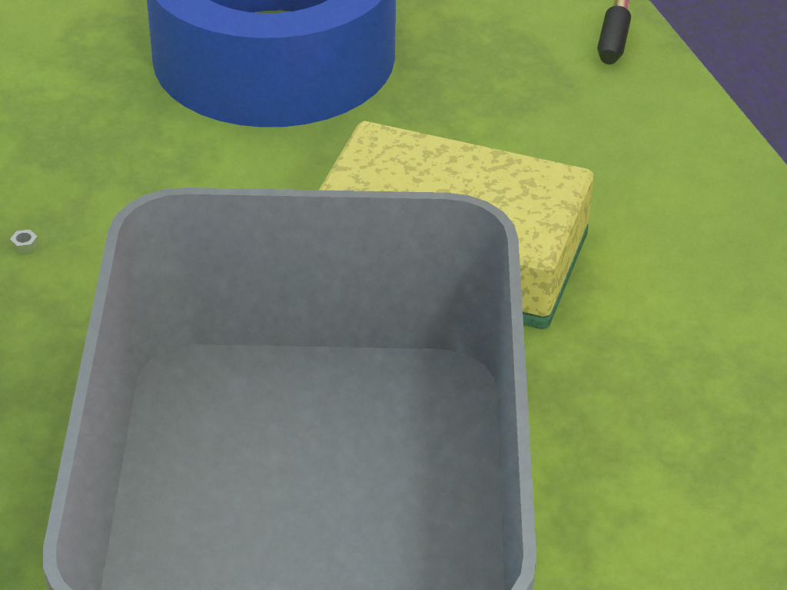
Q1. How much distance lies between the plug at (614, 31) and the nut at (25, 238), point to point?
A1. 29.3 centimeters

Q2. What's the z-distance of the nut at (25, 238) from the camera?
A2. 75.1 centimeters

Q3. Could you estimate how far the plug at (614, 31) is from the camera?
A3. 85.1 centimeters

